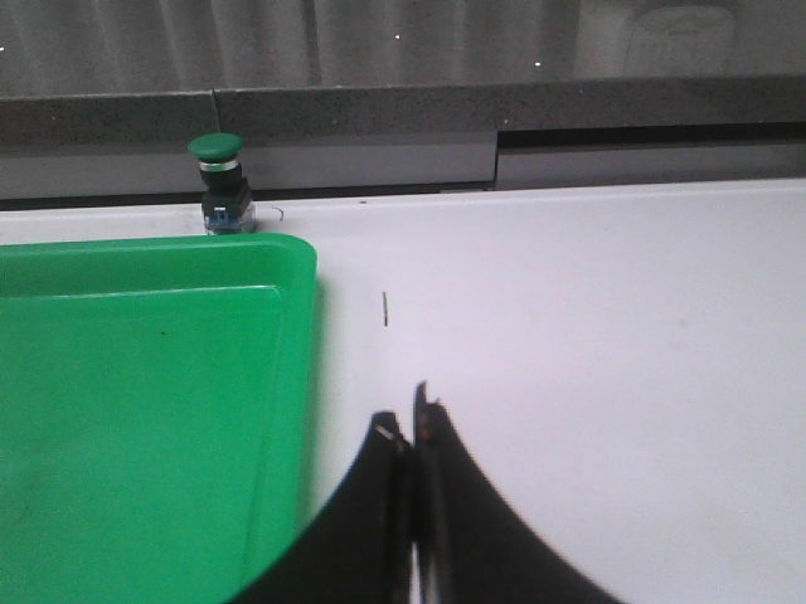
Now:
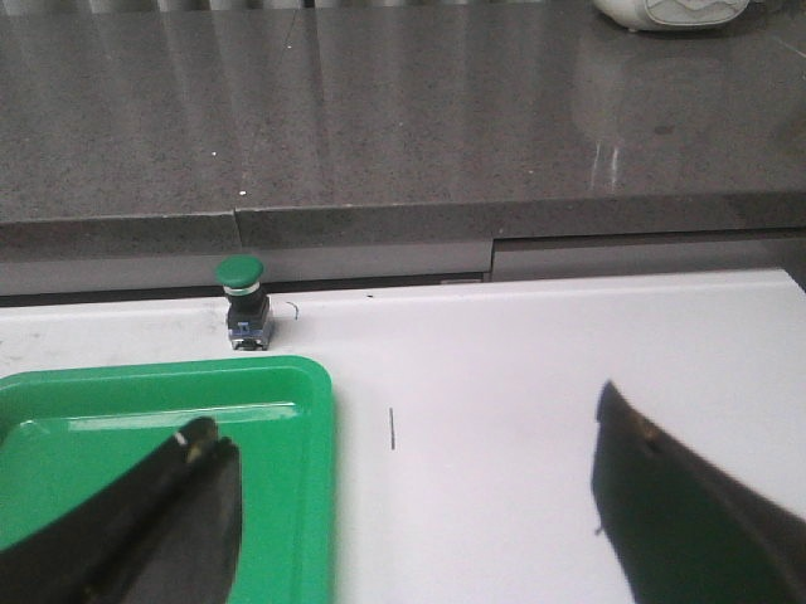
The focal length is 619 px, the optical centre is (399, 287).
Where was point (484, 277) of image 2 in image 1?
[487, 186]
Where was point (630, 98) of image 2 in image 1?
[639, 20]
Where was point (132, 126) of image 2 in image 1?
[113, 39]
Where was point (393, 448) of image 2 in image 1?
[386, 325]
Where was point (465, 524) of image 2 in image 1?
[468, 390]
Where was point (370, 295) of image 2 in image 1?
[364, 201]
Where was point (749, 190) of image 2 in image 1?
[775, 75]
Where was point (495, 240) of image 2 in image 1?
[499, 137]
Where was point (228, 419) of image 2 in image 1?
[199, 300]
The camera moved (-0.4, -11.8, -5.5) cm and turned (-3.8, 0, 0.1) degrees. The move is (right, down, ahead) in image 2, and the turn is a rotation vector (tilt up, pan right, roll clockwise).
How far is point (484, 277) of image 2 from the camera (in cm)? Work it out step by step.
Same point in image 1: (487, 186)
Lens distortion: small
With the camera's turn undone = (487, 186) rotated by (3.8, 0, -0.1) degrees = (488, 143)
Shift in y = 143 - 277 = -134 px
Pixels from centre = 143 - 287 = -144 px
Depth = (focal length * move down - pixels from centre * move ahead) / shift = (619 * (-11.8) - (-144) * (-5.5)) / (-134) = (-7304.2 - 792) / (-134) = -8096.2 / (-134) = 60.4 cm
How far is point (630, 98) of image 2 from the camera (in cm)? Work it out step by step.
Same point in image 1: (639, 20)
Lens distortion: small
With the camera's turn undone = (639, 20) rotated by (3.8, 0, -0.1) degrees = (646, -31)
Shift in y = -31 - 98 = -129 px
Pixels from centre = -31 - 287 = -318 px
Depth = (focal length * move down - pixels from centre * move ahead) / shift = (619 * (-11.8) - (-318) * (-5.5)) / (-129) = (-7304.2 - 1749) / (-129) = -9053.2 / (-129) = 70.2 cm
